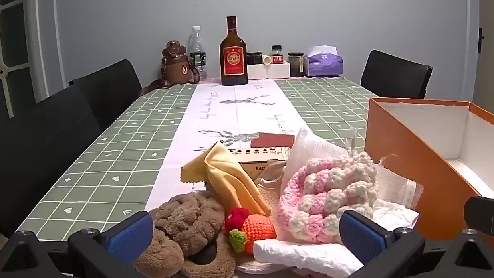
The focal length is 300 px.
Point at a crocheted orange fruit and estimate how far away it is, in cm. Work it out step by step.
Pixel: (257, 226)
Opposite edges: (232, 246), (270, 221)
Span in the image = √((270 − 232)² + (246 − 221)²) = 45 px
Physical span ≈ 4.5 cm
Distance = focal length × physical span ÷ span in the image = 300 × 4.5 ÷ 45 = 30.0 cm
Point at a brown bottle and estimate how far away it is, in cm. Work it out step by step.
Pixel: (232, 47)
Opposite edges: (219, 51), (246, 50)
Span in the image = √((246 − 219)² + (51 − 50)²) = 27 px
Physical span ≈ 9.5 cm
Distance = focal length × physical span ÷ span in the image = 300 × 9.5 ÷ 27 = 105.6 cm
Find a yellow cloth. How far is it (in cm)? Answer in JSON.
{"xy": [214, 166], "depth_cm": 32.9}
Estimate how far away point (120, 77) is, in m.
0.943
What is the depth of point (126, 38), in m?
1.154
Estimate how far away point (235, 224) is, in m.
0.292
